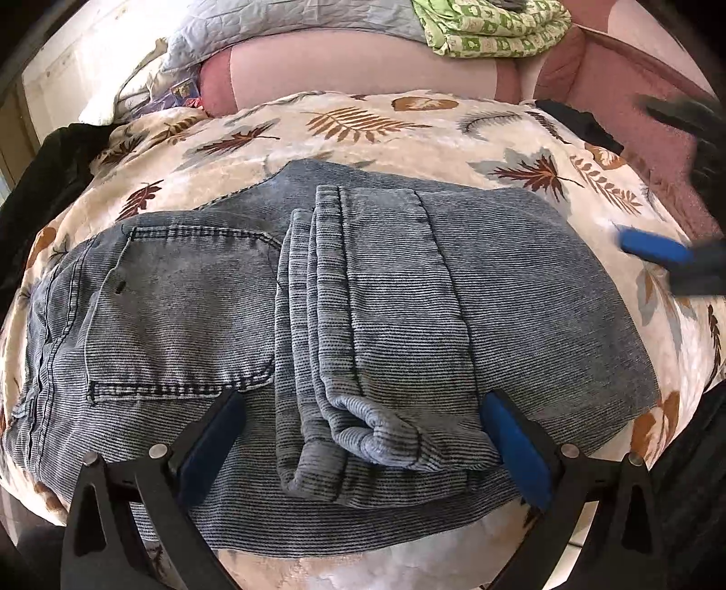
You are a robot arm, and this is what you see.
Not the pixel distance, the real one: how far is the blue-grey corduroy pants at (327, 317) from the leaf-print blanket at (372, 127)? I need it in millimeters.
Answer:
300
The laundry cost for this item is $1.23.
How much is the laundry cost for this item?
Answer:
$1.23
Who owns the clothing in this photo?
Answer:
The photo can't show that.
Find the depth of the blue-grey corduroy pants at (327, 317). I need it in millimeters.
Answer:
120
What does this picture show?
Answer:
A partly folded pair of grey ribbed pants lies on a leaf-patterned cover, with black and blue gripper fingers at the front.
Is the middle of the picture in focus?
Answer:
Yes, the middle is clear enough to see the ribbed texture and stitching of the fabric.
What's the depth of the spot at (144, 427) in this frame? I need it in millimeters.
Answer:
84
